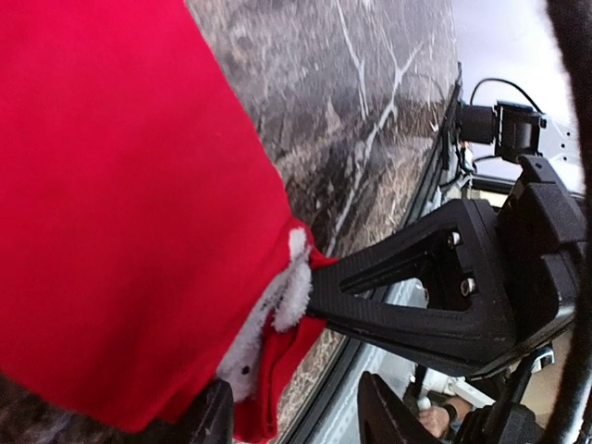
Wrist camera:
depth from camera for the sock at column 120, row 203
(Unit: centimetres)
5.7
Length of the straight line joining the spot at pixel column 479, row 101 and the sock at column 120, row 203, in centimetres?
72.7
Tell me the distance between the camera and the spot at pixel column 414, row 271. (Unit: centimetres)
13.3
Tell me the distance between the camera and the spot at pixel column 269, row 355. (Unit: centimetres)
10.2
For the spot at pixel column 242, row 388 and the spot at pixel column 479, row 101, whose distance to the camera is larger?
spot at pixel column 479, row 101
